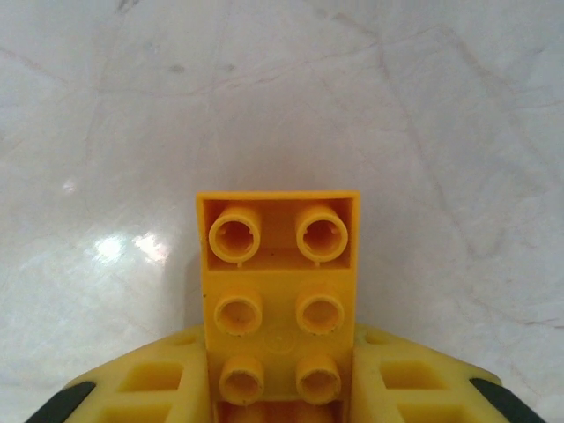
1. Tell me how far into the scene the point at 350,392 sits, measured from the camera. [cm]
Around 6.9 cm.
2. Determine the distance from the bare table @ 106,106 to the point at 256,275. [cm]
Around 5.3 cm.
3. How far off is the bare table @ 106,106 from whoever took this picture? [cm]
Around 8.0 cm.
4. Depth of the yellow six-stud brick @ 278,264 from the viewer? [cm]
Around 7.0 cm.
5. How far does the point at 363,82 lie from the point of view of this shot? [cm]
Around 7.9 cm.
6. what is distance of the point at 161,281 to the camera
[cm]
Around 9.1 cm.
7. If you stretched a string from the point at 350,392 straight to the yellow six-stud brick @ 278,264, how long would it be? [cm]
Around 2.9 cm.
